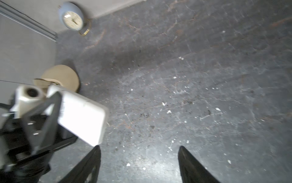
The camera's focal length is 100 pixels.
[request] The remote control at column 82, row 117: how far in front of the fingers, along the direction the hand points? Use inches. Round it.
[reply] 2 inches.
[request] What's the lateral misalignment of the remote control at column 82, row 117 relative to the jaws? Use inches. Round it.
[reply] Left by 3 inches.
